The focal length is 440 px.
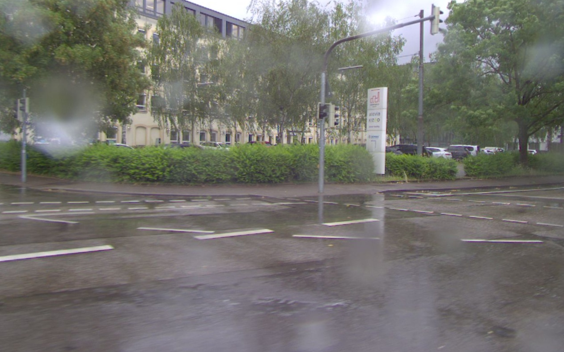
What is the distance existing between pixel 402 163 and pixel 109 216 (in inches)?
537

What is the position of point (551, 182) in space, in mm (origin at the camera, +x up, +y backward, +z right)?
(-288, -22655, 13501)

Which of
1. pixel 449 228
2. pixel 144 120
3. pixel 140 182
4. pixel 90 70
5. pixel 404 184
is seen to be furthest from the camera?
pixel 144 120

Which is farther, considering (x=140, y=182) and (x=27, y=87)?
(x=27, y=87)

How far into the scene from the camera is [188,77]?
4130 cm

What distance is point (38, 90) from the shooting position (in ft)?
56.2

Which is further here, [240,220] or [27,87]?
[27,87]

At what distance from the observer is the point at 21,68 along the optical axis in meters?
15.8

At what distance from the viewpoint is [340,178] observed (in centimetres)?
1877

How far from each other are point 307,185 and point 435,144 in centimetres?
2840

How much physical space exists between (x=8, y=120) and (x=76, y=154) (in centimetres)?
1468

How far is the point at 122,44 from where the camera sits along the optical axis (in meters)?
18.8

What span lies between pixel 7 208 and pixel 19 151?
41.4 feet

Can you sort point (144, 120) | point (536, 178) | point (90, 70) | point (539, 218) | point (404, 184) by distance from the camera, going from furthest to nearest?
point (144, 120) → point (536, 178) → point (90, 70) → point (404, 184) → point (539, 218)

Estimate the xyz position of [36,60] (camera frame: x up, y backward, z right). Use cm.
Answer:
(452, -1734, -998)

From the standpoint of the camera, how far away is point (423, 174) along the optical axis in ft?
71.7

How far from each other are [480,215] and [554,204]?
3836mm

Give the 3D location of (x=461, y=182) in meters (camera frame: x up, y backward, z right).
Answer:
(-0.28, -20.41, 8.17)

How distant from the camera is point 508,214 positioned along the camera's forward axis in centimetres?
1070

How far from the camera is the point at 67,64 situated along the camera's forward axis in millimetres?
17963

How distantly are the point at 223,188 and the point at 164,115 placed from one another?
3079 cm

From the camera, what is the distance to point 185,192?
46.4ft

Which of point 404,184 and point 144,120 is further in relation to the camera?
point 144,120
